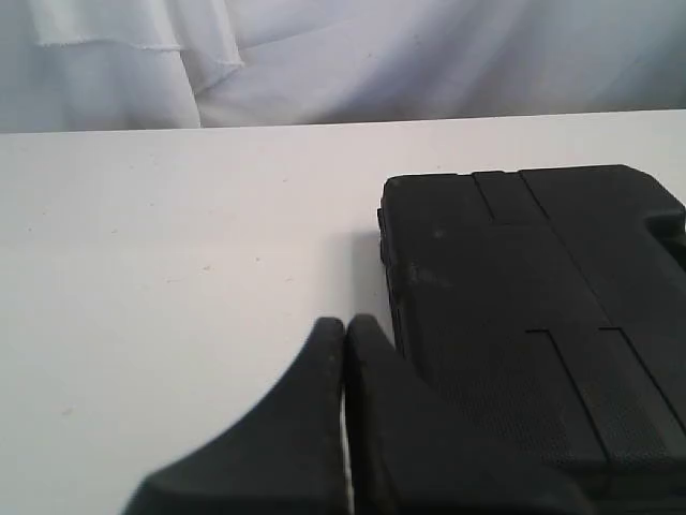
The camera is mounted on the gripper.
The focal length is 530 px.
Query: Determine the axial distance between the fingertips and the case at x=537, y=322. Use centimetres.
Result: 14.5 centimetres.
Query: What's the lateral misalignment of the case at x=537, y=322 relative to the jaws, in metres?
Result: 0.102 metres right.
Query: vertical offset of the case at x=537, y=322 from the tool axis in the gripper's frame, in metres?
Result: 0.070 metres down.
